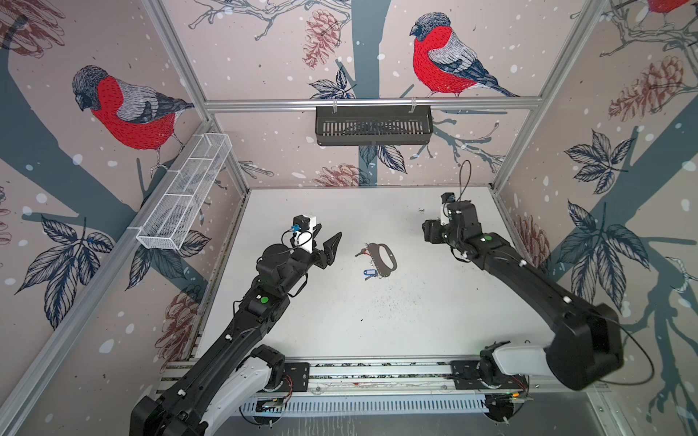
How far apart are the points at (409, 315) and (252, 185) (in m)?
0.929
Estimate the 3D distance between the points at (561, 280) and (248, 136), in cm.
127.7
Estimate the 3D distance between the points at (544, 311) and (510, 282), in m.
0.146
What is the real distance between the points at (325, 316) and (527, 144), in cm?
101.5
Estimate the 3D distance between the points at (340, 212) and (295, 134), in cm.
37.6
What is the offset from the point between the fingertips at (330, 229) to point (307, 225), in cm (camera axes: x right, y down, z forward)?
-4.2, -1.8, -12.1
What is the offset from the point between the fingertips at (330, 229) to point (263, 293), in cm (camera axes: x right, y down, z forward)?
-13.0, 12.6, -15.5
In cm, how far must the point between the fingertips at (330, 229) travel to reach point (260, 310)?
27.1
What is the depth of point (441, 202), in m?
0.779
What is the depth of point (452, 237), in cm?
69.5
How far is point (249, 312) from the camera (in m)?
0.537
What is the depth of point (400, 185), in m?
1.292
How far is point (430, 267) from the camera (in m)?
0.976
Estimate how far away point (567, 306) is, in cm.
44.1
